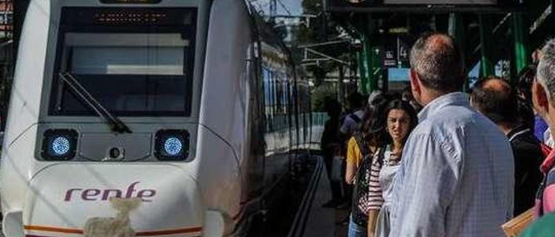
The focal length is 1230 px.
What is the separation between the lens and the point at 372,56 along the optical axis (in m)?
33.3

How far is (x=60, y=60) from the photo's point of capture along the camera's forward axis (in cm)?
973

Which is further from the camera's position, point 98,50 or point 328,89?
point 328,89

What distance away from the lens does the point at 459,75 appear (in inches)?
172

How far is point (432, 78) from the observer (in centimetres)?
434

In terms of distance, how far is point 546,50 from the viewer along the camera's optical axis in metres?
3.32

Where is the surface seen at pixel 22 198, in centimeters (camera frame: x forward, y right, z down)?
(910, -185, 59)

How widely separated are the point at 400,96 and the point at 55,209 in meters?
2.81

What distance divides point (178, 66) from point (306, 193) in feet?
40.0

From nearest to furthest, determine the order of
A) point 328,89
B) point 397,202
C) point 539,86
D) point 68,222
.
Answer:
point 539,86 → point 397,202 → point 68,222 → point 328,89

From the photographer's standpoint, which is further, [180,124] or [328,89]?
[328,89]

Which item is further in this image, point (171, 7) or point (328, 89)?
point (328, 89)

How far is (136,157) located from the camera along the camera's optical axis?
30.3 feet

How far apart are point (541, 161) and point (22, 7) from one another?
1687 cm

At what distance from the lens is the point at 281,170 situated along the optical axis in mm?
15594

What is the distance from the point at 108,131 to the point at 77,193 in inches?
28.0

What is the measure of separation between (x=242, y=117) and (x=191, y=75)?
57 cm

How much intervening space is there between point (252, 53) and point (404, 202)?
6725mm

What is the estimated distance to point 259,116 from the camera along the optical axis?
11135 millimetres

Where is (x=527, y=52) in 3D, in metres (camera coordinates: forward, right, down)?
(14.37, 2.96, -0.79)

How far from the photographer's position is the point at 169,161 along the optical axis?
30.0 ft

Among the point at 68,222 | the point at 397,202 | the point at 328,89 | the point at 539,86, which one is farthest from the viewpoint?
the point at 328,89

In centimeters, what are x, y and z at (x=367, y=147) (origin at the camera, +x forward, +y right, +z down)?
(761, 56, 18)
